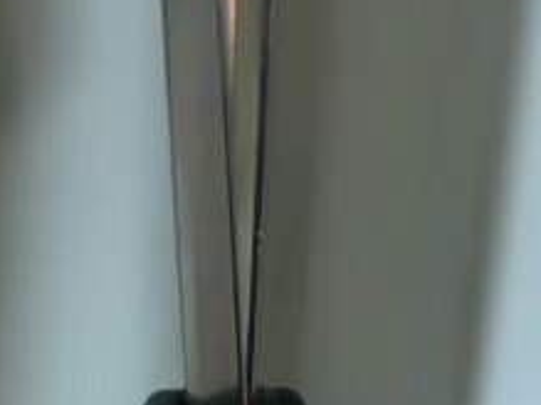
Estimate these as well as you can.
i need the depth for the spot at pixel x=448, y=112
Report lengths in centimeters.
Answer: Approximately 14.4 centimeters.
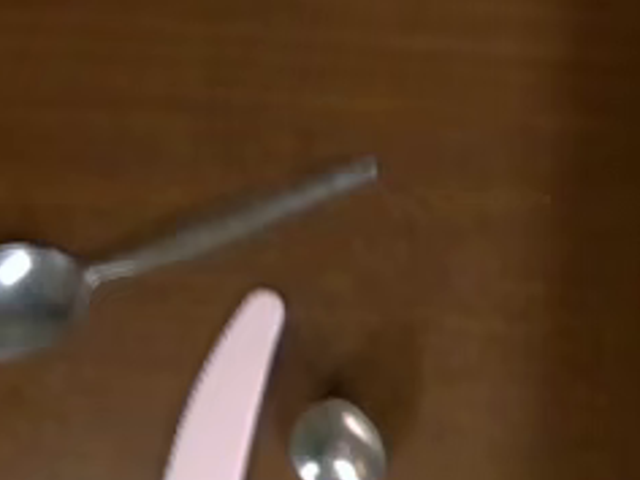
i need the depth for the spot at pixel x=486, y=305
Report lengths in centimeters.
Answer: Approximately 24.9 centimeters.
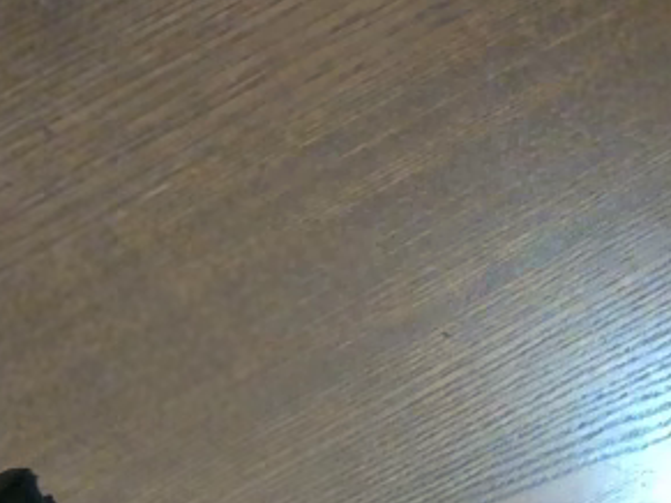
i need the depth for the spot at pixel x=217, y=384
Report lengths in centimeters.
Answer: Approximately 25.5 centimeters.
